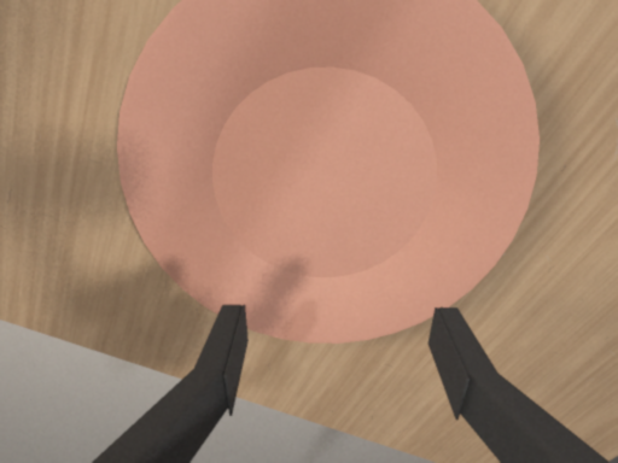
Projected onto the approach axis, the distance from the fingertips to the plate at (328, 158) comes to 10 centimetres.
Distance from the claw tips to the surface at (340, 311) is estimated at 12 centimetres.
The tool-frame vertical offset from the gripper line to the surface at (326, 414) comes out to 20 centimetres down.
Before approaching the plate, the arm must first move 0 centimetres to the left and 3 centimetres up.
Aiming the tool tip at the surface at (155, 132) without moving forward requires 9 centimetres to the left and 5 centimetres up.
Along the tool axis, the surface at (326, 414) sits beyond the tool tip by 11 centimetres.
